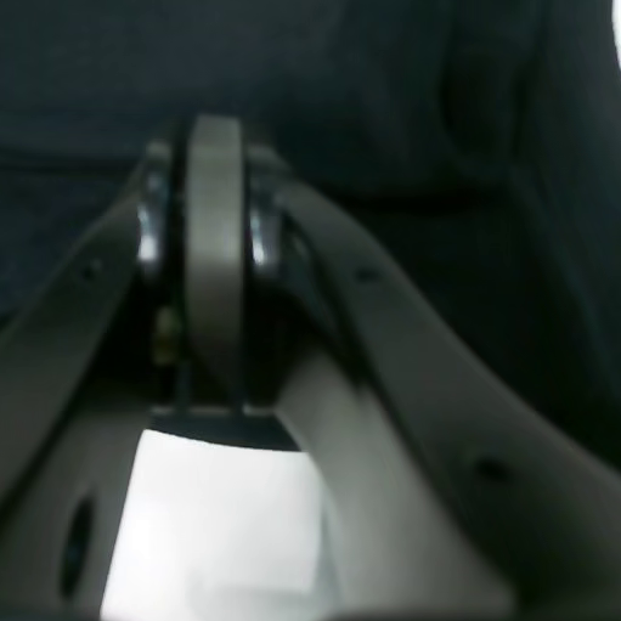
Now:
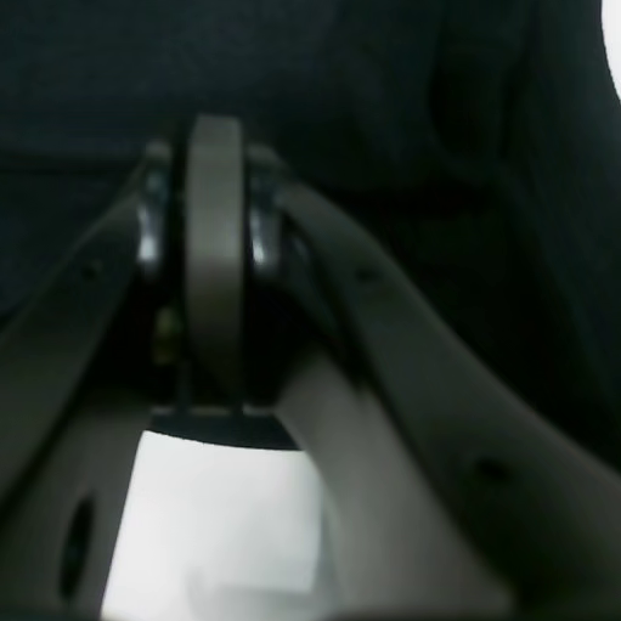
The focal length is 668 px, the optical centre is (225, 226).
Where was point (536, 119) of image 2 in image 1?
[546, 124]
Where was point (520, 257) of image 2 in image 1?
[529, 261]
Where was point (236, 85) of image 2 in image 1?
[244, 88]
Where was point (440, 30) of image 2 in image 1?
[450, 34]
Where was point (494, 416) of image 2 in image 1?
on the gripper
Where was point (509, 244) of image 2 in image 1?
[518, 249]
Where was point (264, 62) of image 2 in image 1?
[272, 65]
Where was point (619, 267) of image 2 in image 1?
out of view
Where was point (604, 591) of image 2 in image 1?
on the gripper
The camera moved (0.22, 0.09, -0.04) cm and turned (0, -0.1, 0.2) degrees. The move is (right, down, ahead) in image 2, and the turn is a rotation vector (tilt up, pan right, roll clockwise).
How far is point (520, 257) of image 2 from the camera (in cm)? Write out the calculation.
Match in image 1: (529, 261)
Lens distortion: small
Corrected for the turn = (529, 261) rotated by (0, 0.1, -0.2) degrees = (531, 260)
Shift in x = 531 - 520 = 11 px
Pixels from centre = 531 - 225 = 306 px
Depth = (focal length × move right - pixels from centre × move ahead) / shift = (668 × 0.22 - 306 × (-0.04)) / 11 = (146.96 - (-12.24)) / 11 = 159.2 / 11 = 14.5 cm
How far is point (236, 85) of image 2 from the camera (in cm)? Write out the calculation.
Match in image 1: (244, 88)
Lens distortion: small
Corrected for the turn = (244, 88) rotated by (0, 0.1, -0.2) degrees = (245, 88)
Shift in x = 245 - 236 = 9 px, too small to triangulate
Depth by eye ≈ 18.4 cm
